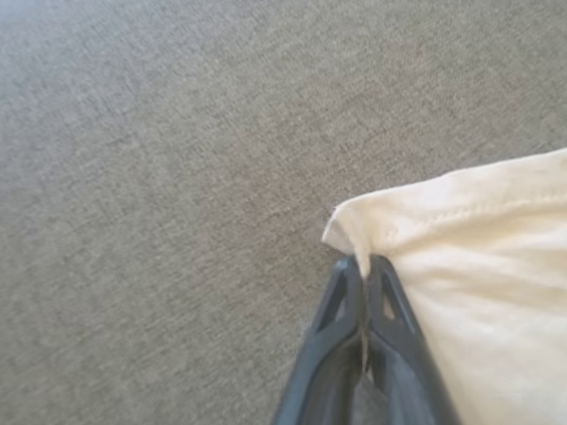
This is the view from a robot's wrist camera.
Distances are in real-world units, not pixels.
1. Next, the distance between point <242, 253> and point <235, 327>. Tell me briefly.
1.7 centimetres
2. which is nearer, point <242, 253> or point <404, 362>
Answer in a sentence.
That's point <404, 362>.
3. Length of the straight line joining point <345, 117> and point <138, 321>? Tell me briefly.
Close to 7.0 centimetres.
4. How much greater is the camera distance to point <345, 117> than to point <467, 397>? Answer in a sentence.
It's 2.4 centimetres farther away.
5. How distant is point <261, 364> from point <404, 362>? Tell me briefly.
Estimated: 3.4 centimetres.
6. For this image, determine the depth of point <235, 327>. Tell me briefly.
Depth: 9.4 centimetres.
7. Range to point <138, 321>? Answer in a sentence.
The depth is 9.7 centimetres.
